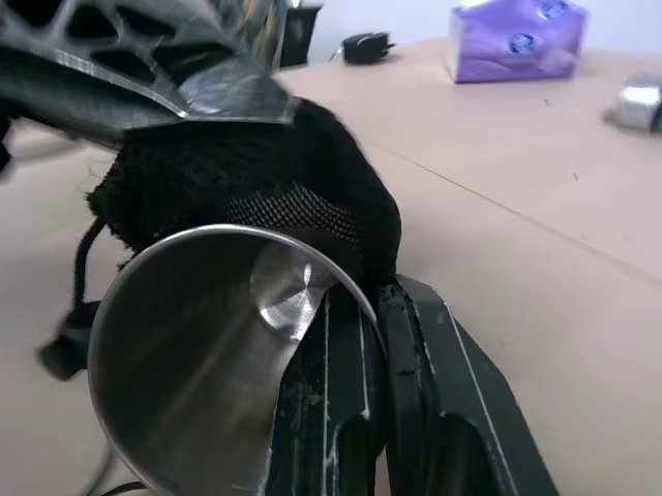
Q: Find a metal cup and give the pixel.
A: [202, 341]
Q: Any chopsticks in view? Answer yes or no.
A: No
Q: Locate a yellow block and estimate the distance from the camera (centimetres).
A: Not in the image
